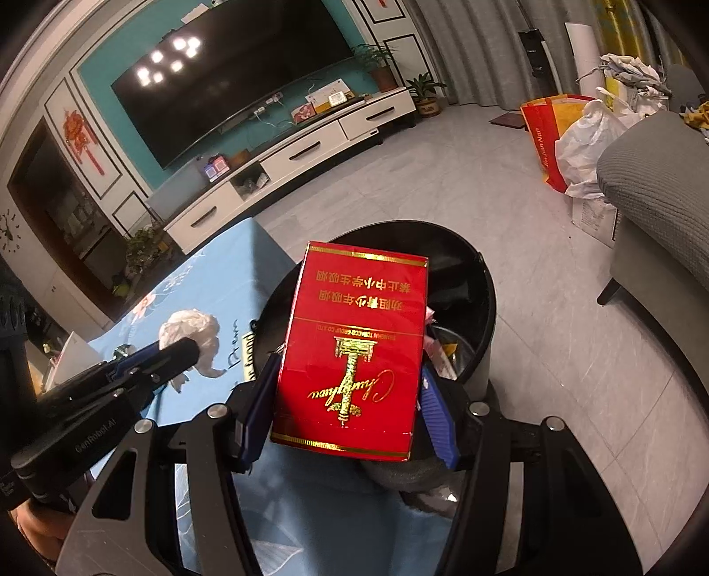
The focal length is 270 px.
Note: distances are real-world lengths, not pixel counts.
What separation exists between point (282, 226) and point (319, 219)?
10.90 inches

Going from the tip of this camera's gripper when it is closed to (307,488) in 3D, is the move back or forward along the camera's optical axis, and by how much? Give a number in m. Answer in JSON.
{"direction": "forward", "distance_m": 0.030}

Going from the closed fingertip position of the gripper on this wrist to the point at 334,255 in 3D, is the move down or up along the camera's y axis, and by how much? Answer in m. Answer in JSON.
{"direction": "up", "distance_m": 0.051}

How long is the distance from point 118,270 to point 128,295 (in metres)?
0.481

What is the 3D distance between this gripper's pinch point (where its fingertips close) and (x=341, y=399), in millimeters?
33

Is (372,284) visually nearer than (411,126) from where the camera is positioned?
Yes

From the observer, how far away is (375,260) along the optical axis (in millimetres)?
117

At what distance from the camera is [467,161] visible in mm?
1164

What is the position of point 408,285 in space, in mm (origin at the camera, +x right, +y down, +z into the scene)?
(24, -1, 113)

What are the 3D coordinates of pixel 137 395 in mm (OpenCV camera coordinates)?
(-105, 53, 95)

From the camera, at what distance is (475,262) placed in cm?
20.5

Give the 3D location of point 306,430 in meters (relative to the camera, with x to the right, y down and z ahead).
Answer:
(-0.017, 0.054, 0.093)

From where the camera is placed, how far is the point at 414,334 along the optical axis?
106 mm

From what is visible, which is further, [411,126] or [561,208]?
[411,126]

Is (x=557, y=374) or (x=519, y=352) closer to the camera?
(x=557, y=374)

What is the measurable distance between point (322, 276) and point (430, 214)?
0.967 meters

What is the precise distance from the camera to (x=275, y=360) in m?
0.106

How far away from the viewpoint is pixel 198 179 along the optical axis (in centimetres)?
157.6

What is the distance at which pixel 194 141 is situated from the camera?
152.7 centimetres

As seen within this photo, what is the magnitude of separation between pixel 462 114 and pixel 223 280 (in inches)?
85.18

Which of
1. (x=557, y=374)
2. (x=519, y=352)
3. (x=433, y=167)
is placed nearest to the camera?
(x=557, y=374)

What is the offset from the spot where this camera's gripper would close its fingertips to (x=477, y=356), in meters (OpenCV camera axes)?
(0.075, 0.004, 0.020)

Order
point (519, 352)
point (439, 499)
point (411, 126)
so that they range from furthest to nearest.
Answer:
point (411, 126), point (519, 352), point (439, 499)

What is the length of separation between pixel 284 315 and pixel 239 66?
2022mm

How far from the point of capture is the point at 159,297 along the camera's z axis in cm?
49.9

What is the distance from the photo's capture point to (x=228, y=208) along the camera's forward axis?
1.689 m

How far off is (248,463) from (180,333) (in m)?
0.119
